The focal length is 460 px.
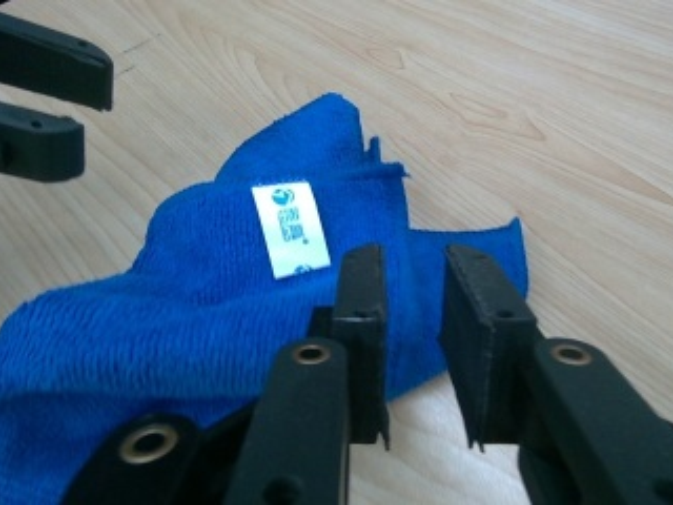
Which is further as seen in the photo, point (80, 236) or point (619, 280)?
point (80, 236)

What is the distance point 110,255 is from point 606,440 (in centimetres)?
23.0

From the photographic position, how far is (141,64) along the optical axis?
1.054 ft

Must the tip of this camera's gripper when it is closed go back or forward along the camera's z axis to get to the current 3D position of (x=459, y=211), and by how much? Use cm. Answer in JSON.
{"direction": "forward", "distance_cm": 10.5}

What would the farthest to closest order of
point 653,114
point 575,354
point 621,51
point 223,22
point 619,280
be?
point 223,22 > point 621,51 > point 653,114 > point 619,280 > point 575,354

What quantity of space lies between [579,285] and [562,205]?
0.043m

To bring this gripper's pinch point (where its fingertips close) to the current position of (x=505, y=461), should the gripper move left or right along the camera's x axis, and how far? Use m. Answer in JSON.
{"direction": "right", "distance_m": 0.041}

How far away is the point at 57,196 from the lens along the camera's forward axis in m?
0.260

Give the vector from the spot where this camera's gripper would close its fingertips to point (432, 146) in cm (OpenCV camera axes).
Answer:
(3.4, -6.3, 13.1)

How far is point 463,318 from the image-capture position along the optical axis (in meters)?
0.082

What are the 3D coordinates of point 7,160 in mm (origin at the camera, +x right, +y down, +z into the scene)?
(-99, -28, 146)

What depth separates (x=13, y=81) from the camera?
0.601ft

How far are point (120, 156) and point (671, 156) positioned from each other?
11.67 inches

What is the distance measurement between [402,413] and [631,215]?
13.9 cm

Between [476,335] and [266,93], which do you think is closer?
[476,335]

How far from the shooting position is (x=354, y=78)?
282 mm

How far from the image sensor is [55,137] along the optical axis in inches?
5.70

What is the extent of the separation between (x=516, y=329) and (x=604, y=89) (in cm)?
24.1

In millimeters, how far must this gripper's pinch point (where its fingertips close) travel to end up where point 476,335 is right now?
38

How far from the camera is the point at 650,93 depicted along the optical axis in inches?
9.49

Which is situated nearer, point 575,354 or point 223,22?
point 575,354

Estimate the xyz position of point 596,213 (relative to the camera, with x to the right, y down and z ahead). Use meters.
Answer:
(0.122, -0.018, 0.204)

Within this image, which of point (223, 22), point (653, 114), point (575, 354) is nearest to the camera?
point (575, 354)

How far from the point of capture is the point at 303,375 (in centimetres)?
6.5

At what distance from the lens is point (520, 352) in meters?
0.071

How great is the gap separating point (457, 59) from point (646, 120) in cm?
11.4

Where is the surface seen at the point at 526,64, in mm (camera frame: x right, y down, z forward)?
(116, -114, 268)
